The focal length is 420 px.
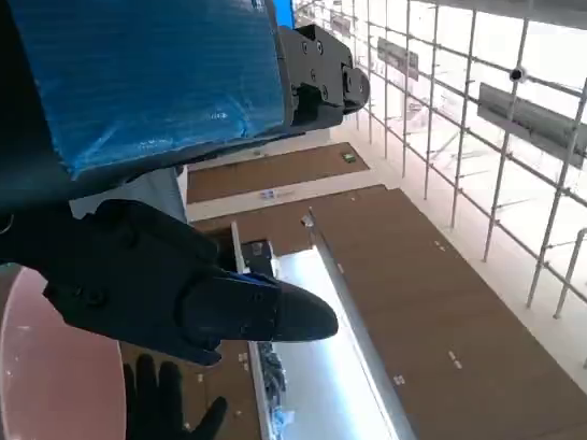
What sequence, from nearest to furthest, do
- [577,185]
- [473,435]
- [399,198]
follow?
1. [473,435]
2. [577,185]
3. [399,198]

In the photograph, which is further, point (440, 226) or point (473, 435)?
point (440, 226)

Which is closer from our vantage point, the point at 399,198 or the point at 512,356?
the point at 512,356

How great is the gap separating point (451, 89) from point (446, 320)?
2300 millimetres

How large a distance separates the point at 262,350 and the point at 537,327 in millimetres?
1854

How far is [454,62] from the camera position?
389.8 cm

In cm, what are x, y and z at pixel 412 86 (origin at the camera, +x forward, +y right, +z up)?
(461.0, 130.0, 145.8)

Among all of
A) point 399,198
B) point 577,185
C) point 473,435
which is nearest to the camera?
point 473,435

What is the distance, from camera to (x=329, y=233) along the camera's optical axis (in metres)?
3.55

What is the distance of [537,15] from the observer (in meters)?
2.85

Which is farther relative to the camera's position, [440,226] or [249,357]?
[440,226]

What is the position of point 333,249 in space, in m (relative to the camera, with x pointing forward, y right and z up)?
(3.383, 0.323, -0.233)

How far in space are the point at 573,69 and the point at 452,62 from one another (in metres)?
1.30

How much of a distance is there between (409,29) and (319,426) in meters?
3.91

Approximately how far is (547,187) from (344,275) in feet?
5.48

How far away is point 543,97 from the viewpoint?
9.962 ft

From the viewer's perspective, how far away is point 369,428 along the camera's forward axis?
2385mm

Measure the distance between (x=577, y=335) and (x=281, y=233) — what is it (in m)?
2.27

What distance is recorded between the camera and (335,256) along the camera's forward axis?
3303 mm

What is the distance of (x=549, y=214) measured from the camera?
3104 millimetres

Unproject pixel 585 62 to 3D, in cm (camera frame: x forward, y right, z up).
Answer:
(269.6, 188.7, 101.5)

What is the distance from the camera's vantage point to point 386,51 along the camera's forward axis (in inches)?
192.17

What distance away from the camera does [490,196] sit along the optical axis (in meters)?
3.68
